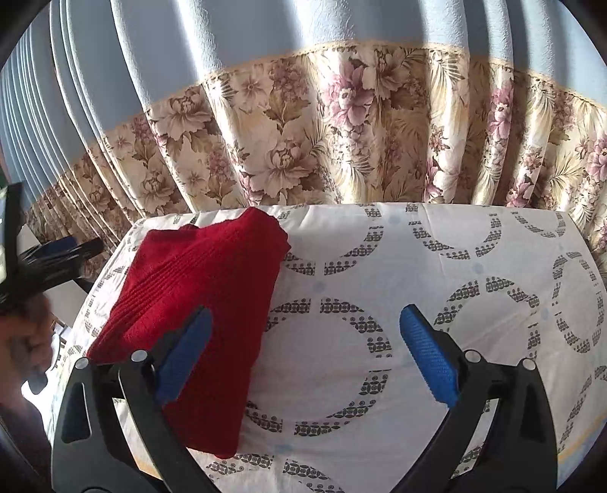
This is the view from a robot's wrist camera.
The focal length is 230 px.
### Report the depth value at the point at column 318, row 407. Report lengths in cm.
17.8 centimetres, roughly.

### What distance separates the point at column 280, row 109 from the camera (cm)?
Approximately 44.0 centimetres.

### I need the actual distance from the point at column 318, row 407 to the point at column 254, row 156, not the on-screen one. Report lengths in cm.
Estimated: 45.9 centimetres.

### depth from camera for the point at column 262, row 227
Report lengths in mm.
270 millimetres.

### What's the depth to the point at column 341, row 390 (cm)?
Looks like 18.6 centimetres.

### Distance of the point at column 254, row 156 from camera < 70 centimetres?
Yes.

